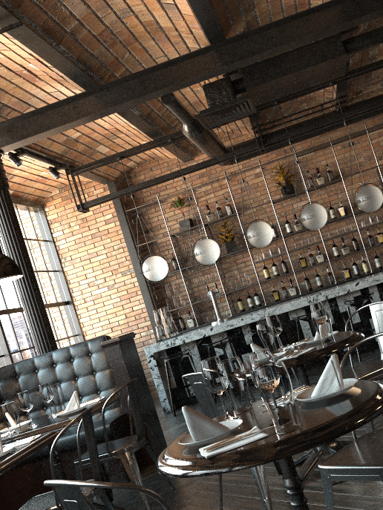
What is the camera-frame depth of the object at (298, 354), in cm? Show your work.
Edges: (278, 358), (314, 347)
Actual span parallel to the image plane ≈ 22.3 cm
Apparent span = sqrt((314 - 278)^2 + (358 - 347)^2) = 38 px
Focal length ≈ 660 px
Distance from the camera = focal length * actual span / apparent span = 660 * 22.3 / 38 = 387.3 cm
